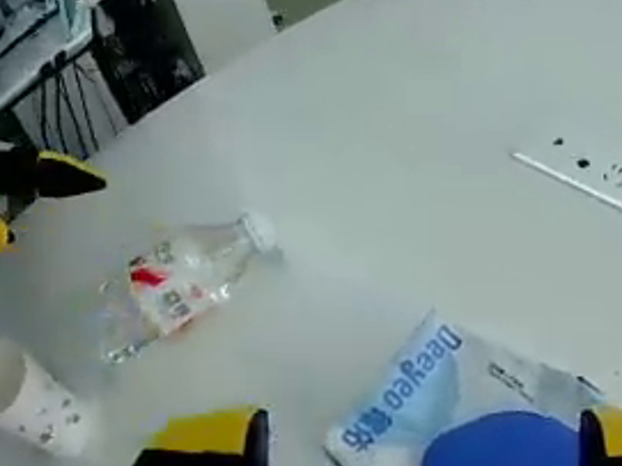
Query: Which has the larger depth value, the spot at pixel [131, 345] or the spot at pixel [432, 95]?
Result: spot at pixel [432, 95]
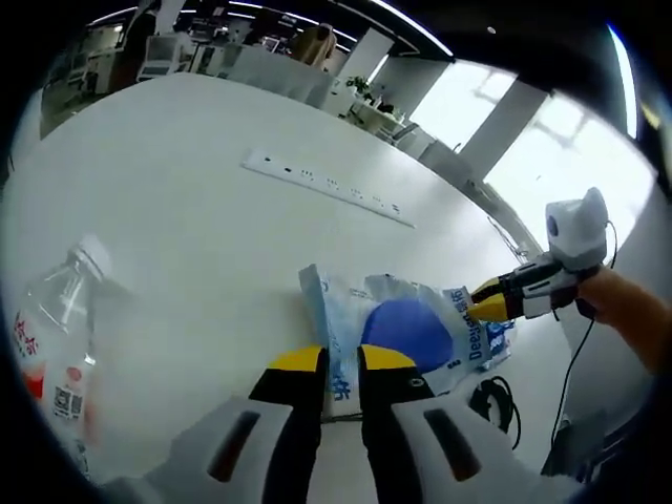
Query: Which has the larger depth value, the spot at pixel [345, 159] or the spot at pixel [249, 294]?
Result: spot at pixel [345, 159]
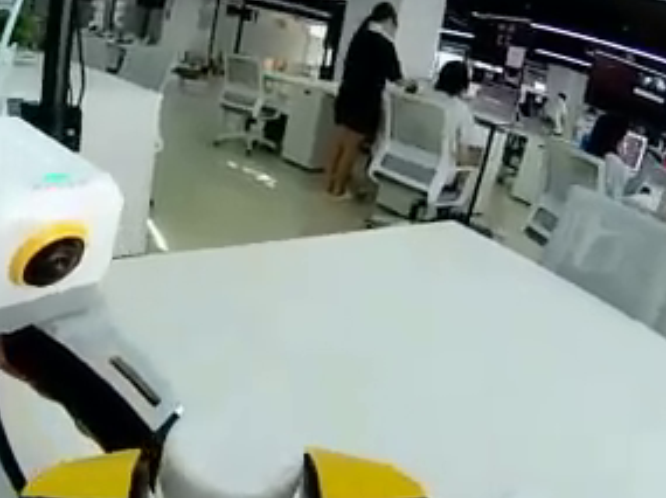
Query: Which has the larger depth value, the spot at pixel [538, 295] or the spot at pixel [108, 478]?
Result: spot at pixel [538, 295]
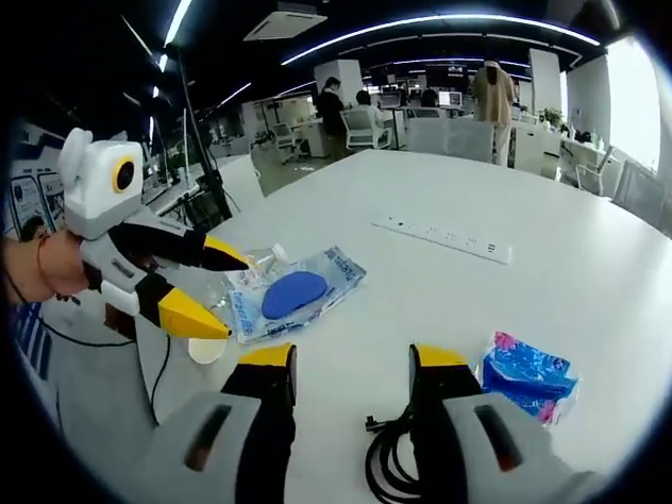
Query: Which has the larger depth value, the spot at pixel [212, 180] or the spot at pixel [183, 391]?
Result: spot at pixel [212, 180]
